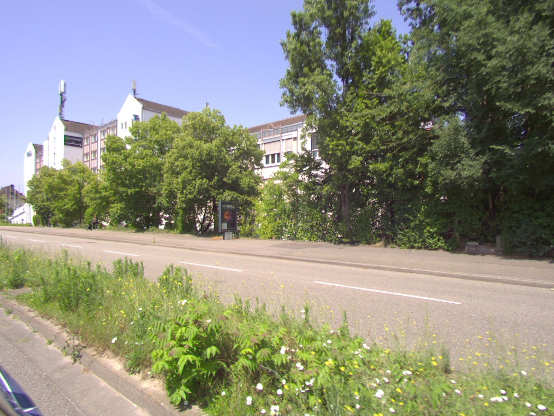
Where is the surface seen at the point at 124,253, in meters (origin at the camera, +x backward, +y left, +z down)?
(-15.06, 6.65, 1.94)

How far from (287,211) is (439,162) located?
349 inches

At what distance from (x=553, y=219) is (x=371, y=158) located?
790cm

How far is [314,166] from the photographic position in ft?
66.9

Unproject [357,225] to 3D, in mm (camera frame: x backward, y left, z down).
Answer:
(-17160, -3985, 822)

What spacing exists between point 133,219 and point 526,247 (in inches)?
1188

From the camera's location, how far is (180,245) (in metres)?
19.2

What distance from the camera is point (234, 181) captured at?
23640 millimetres

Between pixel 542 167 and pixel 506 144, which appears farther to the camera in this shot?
pixel 506 144

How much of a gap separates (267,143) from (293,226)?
16.0 metres

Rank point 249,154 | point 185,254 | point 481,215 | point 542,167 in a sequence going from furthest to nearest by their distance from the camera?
point 249,154 → point 185,254 → point 481,215 → point 542,167

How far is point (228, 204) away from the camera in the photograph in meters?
21.8

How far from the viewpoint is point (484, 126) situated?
41.5ft

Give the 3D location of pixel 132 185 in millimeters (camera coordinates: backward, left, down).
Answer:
(-29770, 12447, -1888)

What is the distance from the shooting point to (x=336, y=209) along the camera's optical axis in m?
17.6

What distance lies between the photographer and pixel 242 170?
26.0 meters

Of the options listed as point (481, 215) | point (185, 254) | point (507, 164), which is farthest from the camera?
point (185, 254)

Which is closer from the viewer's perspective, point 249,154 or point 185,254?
point 185,254

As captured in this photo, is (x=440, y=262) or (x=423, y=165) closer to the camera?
(x=440, y=262)

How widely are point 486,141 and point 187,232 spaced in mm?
21776

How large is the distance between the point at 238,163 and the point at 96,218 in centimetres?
2218

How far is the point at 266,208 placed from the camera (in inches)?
827

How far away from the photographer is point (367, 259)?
12.5 m
